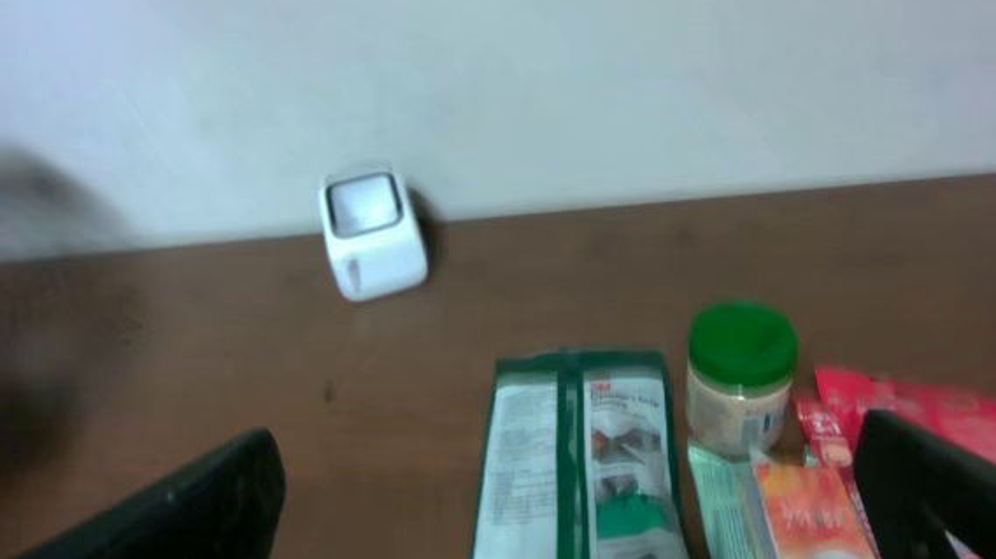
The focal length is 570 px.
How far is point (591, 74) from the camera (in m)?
0.59
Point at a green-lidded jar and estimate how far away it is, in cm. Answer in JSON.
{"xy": [742, 333], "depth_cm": 36.1}
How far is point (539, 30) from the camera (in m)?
0.57
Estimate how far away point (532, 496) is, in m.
0.36
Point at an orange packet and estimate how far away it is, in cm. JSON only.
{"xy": [825, 552], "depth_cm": 27.9}
